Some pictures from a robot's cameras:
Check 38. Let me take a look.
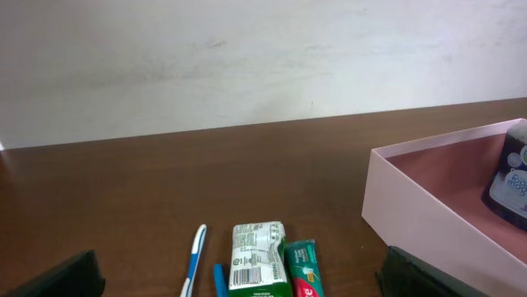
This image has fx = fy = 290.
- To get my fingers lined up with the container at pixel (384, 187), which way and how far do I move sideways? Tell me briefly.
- About 144 mm to the right.
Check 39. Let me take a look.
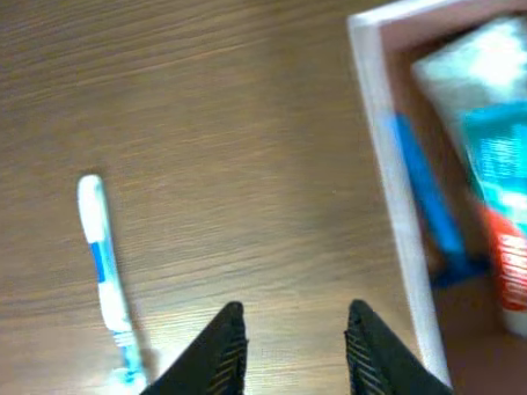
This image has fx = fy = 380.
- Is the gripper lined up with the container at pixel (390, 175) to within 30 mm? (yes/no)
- No.
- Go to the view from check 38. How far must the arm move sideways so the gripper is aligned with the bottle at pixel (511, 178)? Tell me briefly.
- Just about 284 mm to the right.
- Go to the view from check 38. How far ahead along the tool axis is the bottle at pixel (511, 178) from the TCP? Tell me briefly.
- 194 mm in the pointing direction.
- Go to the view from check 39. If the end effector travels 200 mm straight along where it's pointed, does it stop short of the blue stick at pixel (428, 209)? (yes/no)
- No.
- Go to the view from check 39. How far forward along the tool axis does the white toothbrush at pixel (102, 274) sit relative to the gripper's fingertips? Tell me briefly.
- Looks like 158 mm.
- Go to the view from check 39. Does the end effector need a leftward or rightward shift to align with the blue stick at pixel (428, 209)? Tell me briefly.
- My answer: right.
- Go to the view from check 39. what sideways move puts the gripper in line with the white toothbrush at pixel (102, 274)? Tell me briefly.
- Should be 152 mm to the left.
